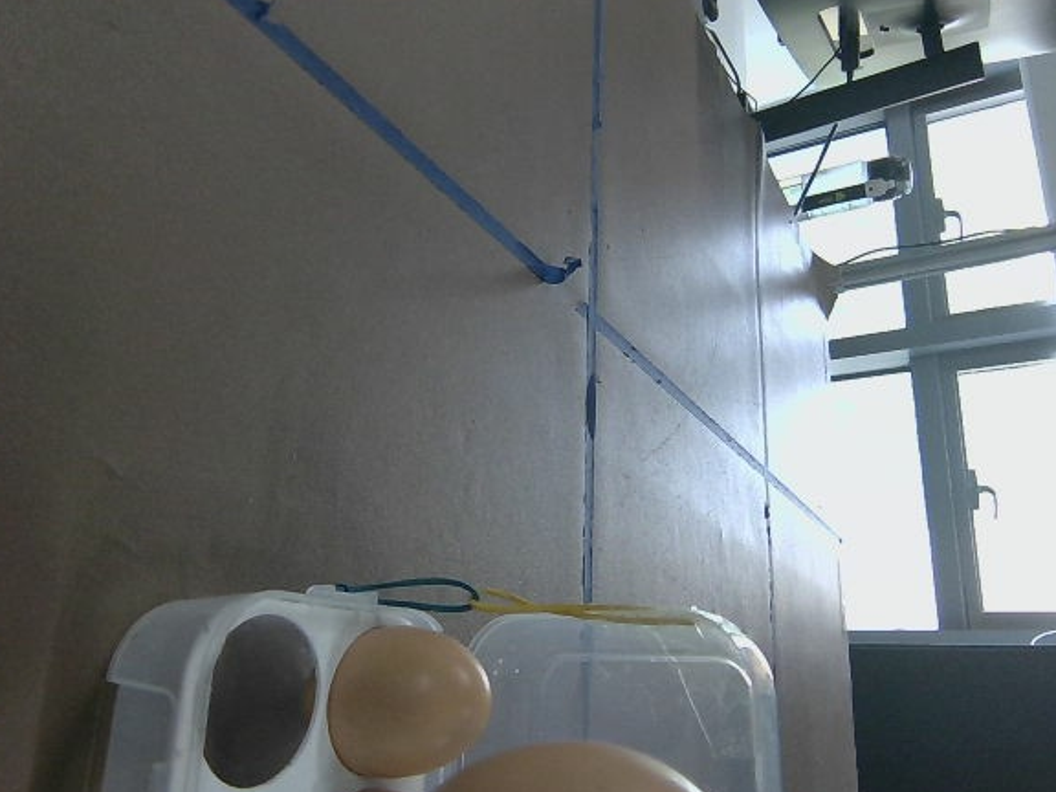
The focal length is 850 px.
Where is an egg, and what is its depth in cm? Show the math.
Location: (407, 692)
Endpoints: (329, 702), (490, 702)
Span in pixels = 490 - 329 = 161 px
Real span ≈ 4.6 cm
Distance from the camera = focal length × real span / span in pixels = 850 × 4.6 / 161 = 24.3 cm
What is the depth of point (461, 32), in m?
0.41
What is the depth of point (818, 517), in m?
1.04
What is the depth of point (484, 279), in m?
0.40
